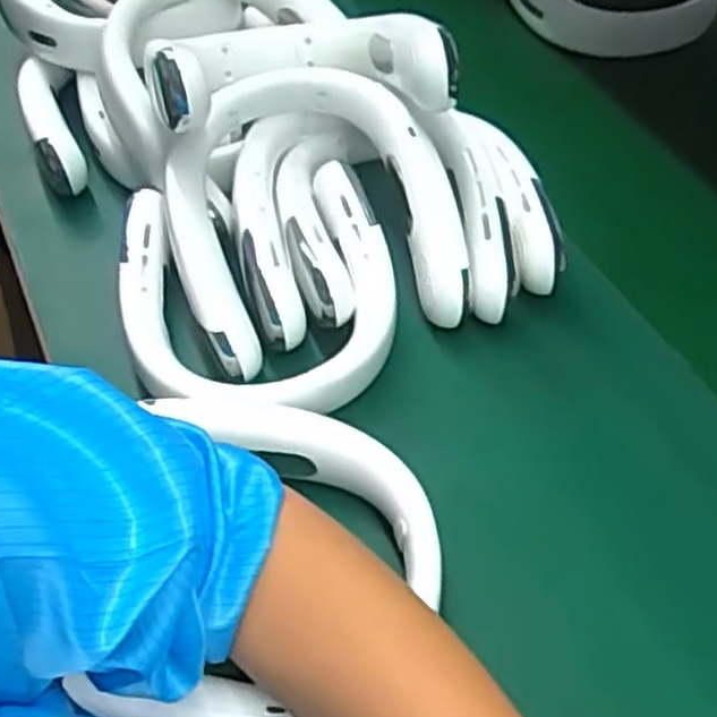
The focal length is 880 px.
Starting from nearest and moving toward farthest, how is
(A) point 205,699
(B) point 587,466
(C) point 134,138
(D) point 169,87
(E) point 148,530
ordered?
(E) point 148,530 → (A) point 205,699 → (D) point 169,87 → (B) point 587,466 → (C) point 134,138

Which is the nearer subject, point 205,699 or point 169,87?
point 205,699

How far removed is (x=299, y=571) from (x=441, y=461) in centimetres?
26.1

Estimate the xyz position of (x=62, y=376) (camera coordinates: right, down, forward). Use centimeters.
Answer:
(-11.3, 0.7, 32.6)

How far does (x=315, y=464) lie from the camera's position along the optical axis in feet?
1.70

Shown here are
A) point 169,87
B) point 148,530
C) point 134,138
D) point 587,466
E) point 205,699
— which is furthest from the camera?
point 134,138

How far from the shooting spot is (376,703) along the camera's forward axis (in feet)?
1.11

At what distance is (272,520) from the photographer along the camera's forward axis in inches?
14.83

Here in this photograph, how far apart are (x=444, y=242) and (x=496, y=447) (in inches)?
5.71

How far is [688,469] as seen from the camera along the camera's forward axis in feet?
1.93

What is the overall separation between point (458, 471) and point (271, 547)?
0.27 metres

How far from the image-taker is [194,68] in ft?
1.75

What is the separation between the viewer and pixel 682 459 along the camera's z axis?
0.59m

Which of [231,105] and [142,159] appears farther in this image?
[142,159]

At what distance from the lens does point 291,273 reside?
0.60 m

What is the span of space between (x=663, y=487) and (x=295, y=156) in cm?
35.8

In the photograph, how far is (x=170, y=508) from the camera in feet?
1.04

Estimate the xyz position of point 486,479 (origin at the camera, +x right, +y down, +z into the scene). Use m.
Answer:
(0.087, 0.084, 0.611)

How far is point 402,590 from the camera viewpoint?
1.226 ft

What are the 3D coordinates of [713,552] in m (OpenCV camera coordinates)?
(0.229, 0.126, 0.586)

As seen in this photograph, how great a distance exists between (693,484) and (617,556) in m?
0.07

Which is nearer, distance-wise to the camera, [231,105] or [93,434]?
[93,434]

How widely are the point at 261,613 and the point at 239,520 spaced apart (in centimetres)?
4.0
